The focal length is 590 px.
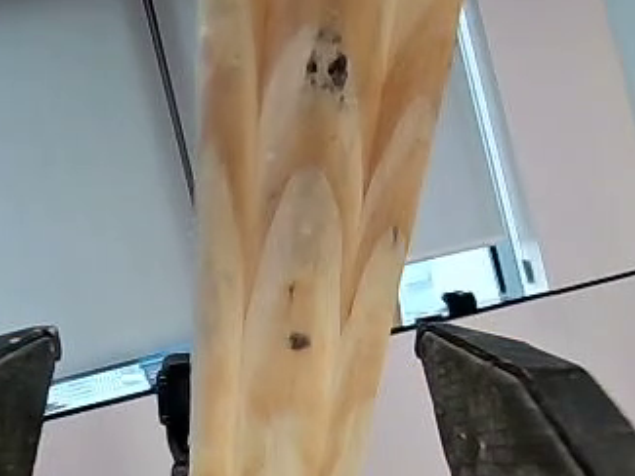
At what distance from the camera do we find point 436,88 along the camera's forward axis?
3.61 inches

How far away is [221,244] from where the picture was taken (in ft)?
0.298

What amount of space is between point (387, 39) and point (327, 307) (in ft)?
0.127

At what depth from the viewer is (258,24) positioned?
0.082 metres

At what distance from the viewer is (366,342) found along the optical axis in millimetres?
100

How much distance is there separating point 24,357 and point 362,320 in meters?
0.054

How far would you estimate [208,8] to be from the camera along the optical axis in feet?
0.277

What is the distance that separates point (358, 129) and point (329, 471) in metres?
0.068

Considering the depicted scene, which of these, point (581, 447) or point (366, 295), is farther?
point (366, 295)

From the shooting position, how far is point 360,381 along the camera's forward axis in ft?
0.343

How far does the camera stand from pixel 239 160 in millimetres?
87

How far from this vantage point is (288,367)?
10.0 cm

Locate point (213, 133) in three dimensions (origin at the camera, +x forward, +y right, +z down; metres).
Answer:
(0.086, -0.015, -0.015)

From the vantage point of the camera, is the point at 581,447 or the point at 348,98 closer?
the point at 581,447

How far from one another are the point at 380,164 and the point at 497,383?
34mm

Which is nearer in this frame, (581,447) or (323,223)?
(581,447)

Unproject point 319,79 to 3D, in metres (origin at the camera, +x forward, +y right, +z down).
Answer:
(0.084, 0.000, -0.021)
